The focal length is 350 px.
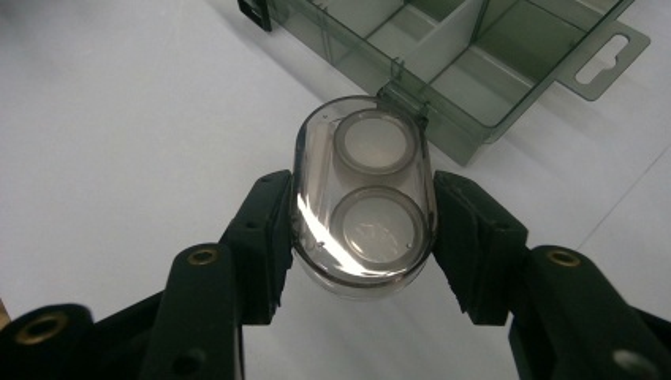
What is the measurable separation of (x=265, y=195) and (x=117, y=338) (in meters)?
0.04

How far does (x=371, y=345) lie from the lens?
0.488ft

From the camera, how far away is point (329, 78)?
197 mm

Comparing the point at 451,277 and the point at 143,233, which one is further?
the point at 143,233

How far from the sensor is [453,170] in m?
0.17

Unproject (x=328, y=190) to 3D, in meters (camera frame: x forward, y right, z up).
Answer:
(0.093, -0.002, 0.000)

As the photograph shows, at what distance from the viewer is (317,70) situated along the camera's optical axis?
0.20 meters

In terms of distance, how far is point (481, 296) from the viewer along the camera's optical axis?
0.08 meters

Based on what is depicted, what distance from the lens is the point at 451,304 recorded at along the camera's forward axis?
0.494ft

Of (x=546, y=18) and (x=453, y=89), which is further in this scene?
(x=453, y=89)

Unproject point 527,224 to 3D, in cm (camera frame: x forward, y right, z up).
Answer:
(15.8, 8.9, -1.6)

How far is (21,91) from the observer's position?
22.2 cm

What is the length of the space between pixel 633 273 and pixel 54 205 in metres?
0.29

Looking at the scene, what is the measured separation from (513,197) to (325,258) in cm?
11.7

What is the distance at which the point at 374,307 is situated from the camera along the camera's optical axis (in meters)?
0.15

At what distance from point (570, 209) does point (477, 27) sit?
10.1cm

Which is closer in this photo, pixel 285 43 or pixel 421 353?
pixel 421 353

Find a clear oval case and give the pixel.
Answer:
(363, 197)
